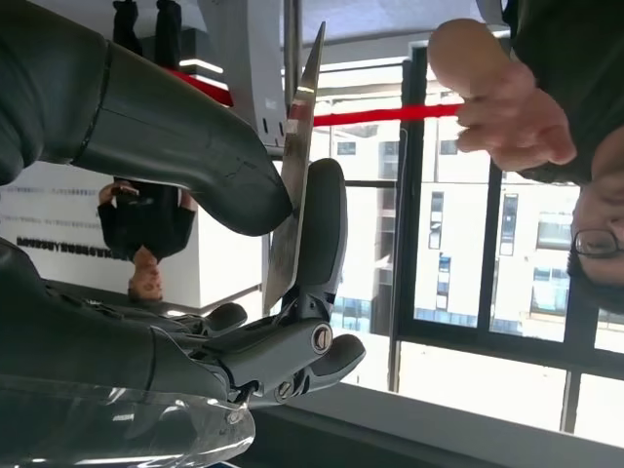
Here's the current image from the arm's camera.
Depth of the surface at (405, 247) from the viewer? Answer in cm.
359.8 cm
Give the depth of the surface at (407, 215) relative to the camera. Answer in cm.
354.9 cm
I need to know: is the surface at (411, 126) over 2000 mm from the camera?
yes
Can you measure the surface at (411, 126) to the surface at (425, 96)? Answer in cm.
31.3 cm
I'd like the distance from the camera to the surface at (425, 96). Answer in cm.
355.8 cm
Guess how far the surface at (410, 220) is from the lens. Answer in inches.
139.8 in
